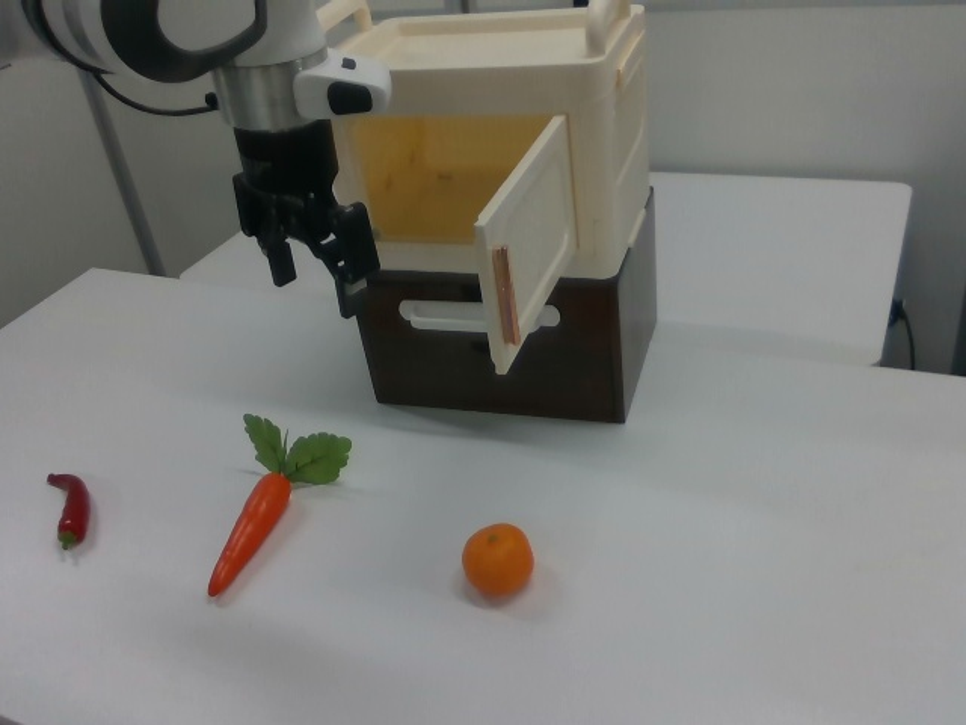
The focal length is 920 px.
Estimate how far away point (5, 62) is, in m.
0.622
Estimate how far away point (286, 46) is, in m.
0.651
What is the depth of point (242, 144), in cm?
70.5
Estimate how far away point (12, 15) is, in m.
0.613
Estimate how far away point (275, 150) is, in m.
0.694
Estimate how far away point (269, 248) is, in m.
0.810
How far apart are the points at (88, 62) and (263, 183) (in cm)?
14.7
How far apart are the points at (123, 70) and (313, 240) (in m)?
0.197
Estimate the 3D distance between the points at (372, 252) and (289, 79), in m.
0.149
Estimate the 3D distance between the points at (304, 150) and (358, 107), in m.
0.054
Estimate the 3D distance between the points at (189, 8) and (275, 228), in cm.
23.3
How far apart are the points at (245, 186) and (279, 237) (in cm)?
5.6
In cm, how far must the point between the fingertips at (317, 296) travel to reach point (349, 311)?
5.2
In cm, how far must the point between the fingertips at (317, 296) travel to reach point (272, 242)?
6.1
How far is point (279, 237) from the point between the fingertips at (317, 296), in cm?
6.3
